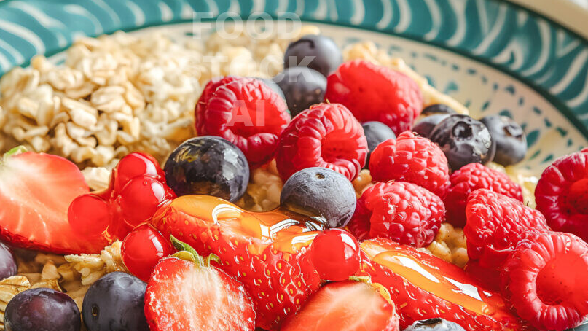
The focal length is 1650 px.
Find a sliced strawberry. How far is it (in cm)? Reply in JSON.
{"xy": [444, 297], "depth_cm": 34.6}
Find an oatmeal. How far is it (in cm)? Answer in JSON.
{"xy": [110, 130], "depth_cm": 39.2}
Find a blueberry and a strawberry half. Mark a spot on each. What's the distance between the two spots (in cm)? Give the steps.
Blueberry: at (208, 168), depth ≈ 36.5 cm
Strawberry half: at (248, 250), depth ≈ 34.8 cm
Offset in the image plane ≈ 1.8 cm
Depth offset = 36.5 − 34.8 = 1.7 cm
Straight-line distance = √(offset in the image plane² + depth offset²) = √(1.8² + 1.7²) = 2.5 cm
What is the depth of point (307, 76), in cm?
40.1
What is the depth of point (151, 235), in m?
0.350
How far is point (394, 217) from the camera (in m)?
0.359
